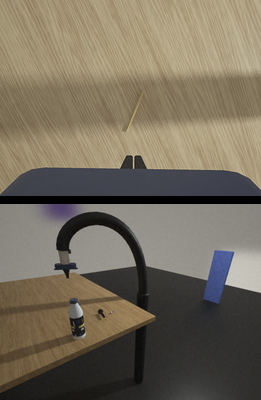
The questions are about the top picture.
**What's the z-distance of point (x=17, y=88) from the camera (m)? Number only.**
0.302

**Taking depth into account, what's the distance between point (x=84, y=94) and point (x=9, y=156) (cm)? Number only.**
17.8

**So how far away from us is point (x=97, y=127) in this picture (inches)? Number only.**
12.2

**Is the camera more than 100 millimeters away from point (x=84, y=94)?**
yes

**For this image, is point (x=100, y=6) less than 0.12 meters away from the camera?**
no

